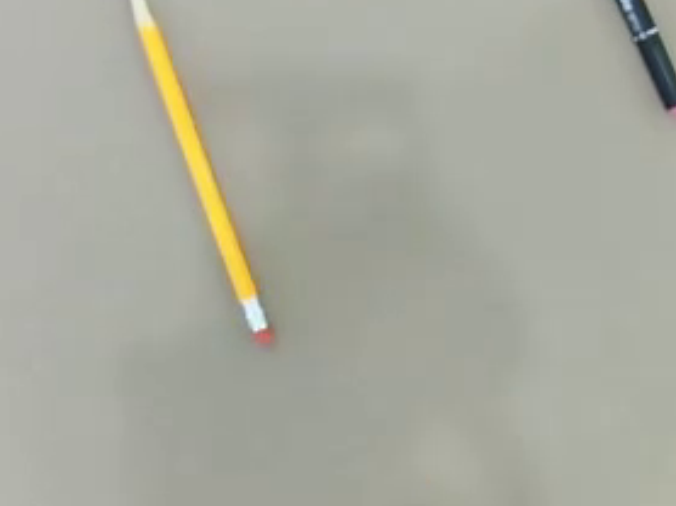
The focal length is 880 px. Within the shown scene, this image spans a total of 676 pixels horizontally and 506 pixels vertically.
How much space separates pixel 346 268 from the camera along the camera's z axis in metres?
0.359

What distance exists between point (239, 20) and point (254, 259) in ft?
0.321

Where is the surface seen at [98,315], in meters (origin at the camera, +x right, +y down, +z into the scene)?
(-0.101, 0.025, 0.362)

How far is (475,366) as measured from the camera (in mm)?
362

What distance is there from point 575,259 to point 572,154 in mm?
43

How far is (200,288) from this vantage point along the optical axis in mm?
360

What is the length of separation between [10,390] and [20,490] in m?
0.046

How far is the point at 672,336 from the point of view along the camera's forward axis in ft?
1.184

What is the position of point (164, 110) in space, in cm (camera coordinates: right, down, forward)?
(-7.1, -5.9, 35.4)

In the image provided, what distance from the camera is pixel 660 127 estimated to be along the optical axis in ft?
1.158

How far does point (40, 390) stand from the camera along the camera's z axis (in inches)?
14.35

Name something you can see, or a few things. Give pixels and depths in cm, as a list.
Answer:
- yellow pencil (193,166): 35.0 cm

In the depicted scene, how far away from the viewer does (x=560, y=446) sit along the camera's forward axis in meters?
0.365

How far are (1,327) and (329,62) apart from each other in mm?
178

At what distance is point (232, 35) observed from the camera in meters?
0.351
